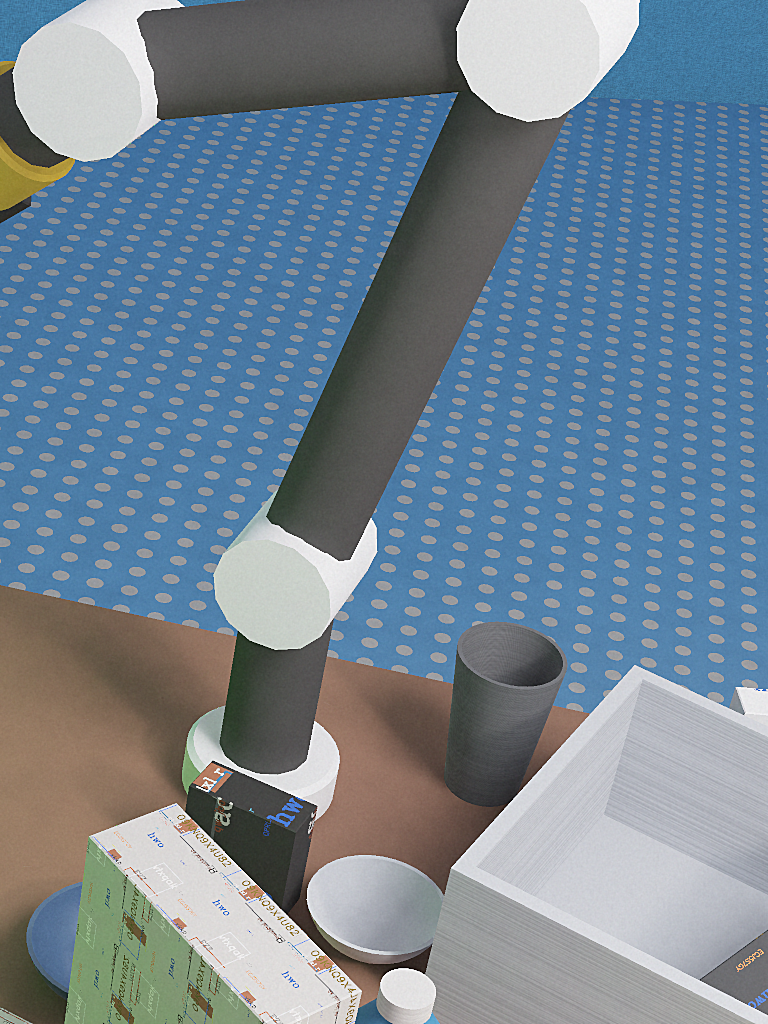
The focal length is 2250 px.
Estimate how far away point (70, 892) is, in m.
1.351
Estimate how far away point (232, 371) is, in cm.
380.0
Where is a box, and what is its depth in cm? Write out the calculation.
Location: (255, 828)
Endpoints: (207, 766), (305, 864)
Apparent span = sqrt((305 - 207)^2 + (864 - 766)^2) = 139 px
Physical span ≈ 8.5 cm
Distance = focal length * physical span / apparent span = 2250 * 8.5 / 139 = 137.6 cm
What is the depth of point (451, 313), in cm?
127.0
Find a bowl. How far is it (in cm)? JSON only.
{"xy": [375, 908], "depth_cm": 142.0}
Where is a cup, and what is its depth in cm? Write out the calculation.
Location: (497, 710)
Endpoints: (456, 795), (524, 626)
Apparent span = sqrt((524 - 456)^2 + (795 - 626)^2) = 182 px
Physical span ≈ 12.4 cm
Distance = focal length * physical span / apparent span = 2250 * 12.4 / 182 = 153.3 cm
